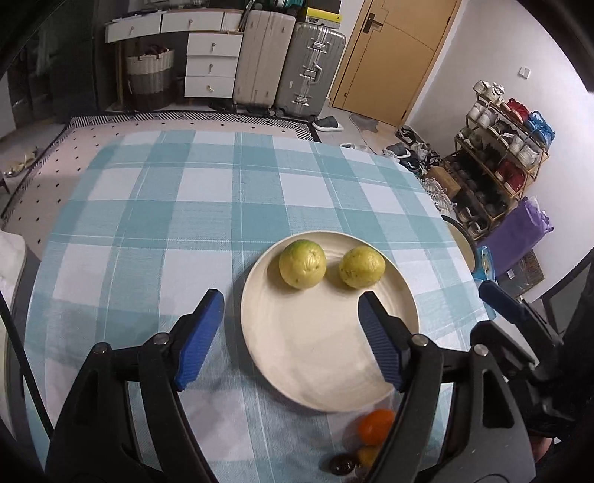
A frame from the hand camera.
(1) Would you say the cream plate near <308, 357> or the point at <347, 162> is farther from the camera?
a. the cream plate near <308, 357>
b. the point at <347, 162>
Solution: b
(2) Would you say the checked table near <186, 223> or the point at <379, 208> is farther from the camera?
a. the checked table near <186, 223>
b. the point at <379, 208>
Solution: b
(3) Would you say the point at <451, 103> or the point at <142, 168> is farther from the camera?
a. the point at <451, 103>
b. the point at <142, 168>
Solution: a
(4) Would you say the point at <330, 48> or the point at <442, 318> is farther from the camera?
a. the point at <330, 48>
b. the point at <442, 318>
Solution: a
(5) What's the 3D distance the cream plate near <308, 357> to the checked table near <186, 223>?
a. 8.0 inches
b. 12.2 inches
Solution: a
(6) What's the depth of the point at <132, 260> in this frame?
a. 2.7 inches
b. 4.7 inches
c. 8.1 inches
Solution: c
